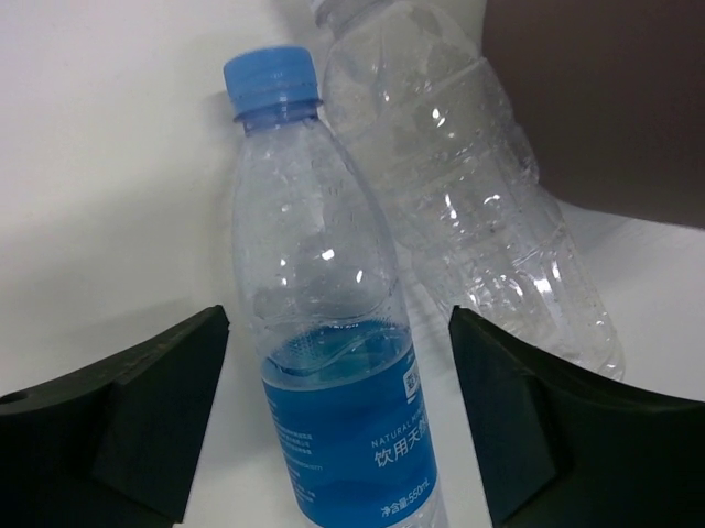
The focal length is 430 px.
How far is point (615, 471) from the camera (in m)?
0.058
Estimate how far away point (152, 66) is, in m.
0.172
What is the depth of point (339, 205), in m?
0.156
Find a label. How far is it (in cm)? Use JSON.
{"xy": [356, 439], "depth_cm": 15.4}
